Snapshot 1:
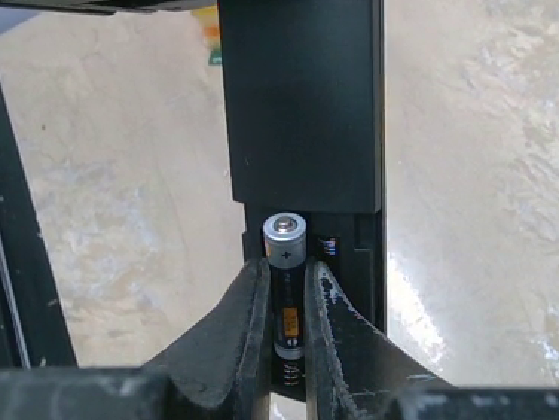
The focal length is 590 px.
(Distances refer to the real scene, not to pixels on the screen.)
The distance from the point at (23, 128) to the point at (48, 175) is 6 centimeters.
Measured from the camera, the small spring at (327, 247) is 14 centimeters away.
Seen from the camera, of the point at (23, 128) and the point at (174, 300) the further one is the point at (23, 128).
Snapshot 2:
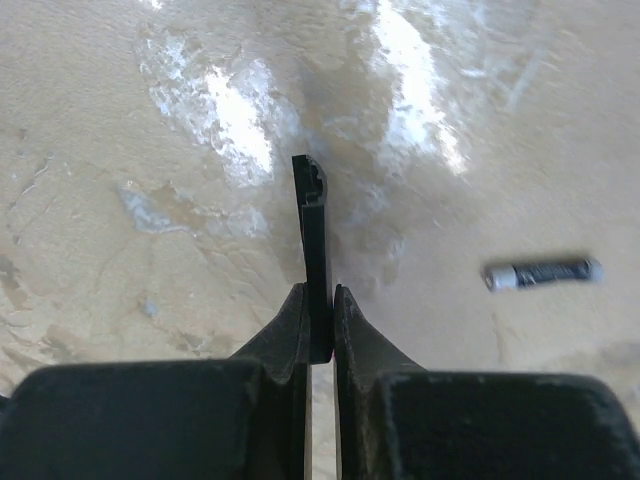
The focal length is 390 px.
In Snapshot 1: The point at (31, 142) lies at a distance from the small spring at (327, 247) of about 42 centimeters.
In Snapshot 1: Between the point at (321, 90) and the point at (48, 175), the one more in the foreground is the point at (321, 90).
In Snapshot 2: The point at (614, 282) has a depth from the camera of 16 centimeters.
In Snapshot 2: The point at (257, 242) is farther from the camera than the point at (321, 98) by 3 centimeters.
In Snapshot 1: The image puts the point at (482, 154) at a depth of 38 centimeters.
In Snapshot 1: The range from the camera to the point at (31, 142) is 49 centimeters.
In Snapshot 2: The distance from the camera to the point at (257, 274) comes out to 16 centimeters.
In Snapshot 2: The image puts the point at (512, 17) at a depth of 12 centimeters.
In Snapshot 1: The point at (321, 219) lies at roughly 14 centimeters from the camera.
